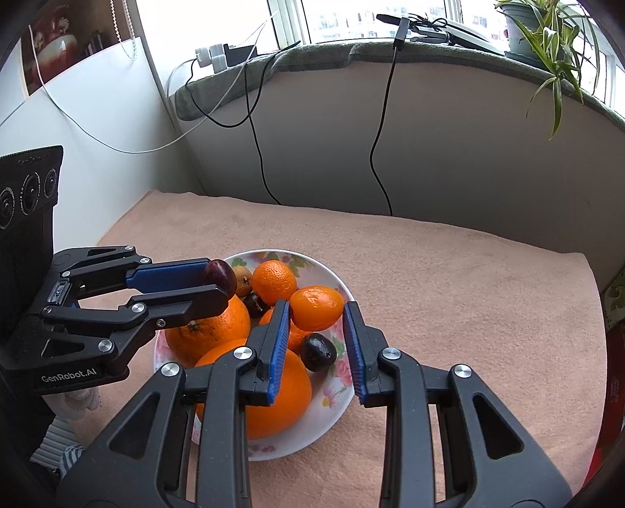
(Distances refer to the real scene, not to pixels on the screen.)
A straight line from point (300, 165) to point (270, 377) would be 15.5 in long.
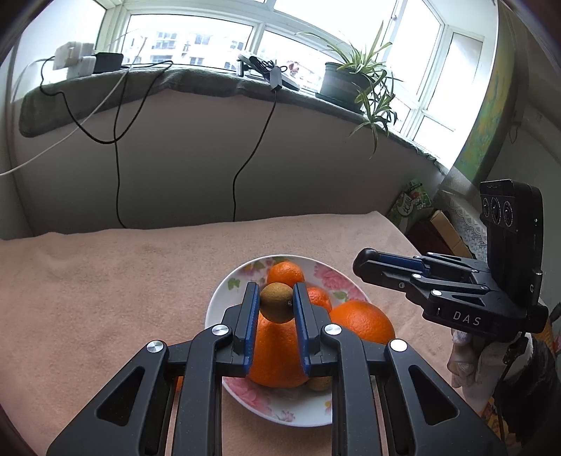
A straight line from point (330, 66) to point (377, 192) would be 17.3 in long.
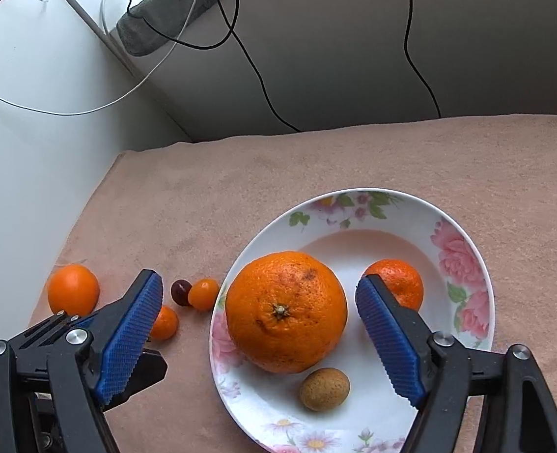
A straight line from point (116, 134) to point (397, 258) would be 20.3 in long.
